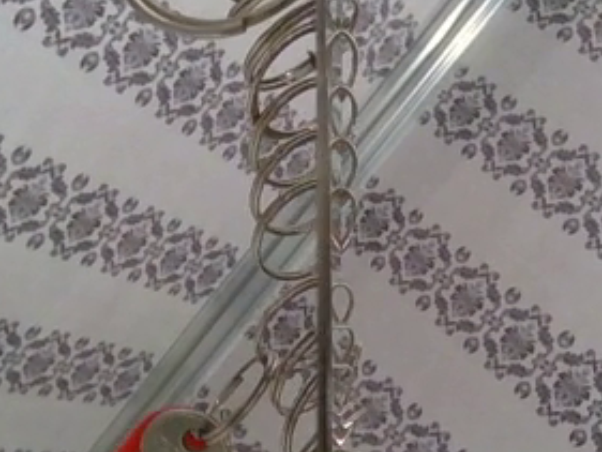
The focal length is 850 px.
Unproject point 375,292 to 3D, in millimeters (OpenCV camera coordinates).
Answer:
(71, 63, 793)

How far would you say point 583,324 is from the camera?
697 millimetres

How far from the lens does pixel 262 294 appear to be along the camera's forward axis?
2.741 ft

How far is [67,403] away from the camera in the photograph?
0.782m

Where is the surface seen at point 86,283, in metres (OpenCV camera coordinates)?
(-0.178, 0.049, 0.704)

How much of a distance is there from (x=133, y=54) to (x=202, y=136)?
0.112 metres

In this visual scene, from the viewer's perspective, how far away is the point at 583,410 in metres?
0.679

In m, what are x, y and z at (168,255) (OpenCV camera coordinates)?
(-0.118, 0.027, 0.753)

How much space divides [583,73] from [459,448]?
0.349m

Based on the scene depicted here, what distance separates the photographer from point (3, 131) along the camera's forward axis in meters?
0.562

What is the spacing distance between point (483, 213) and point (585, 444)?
0.724ft

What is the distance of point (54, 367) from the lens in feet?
2.425

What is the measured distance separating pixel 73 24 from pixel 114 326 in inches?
12.00

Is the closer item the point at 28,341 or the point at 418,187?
the point at 28,341

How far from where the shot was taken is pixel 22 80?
54.9cm

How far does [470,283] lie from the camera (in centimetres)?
75.2

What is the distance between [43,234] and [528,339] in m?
0.406

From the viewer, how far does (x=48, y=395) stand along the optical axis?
757 millimetres

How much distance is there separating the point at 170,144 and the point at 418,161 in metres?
0.253
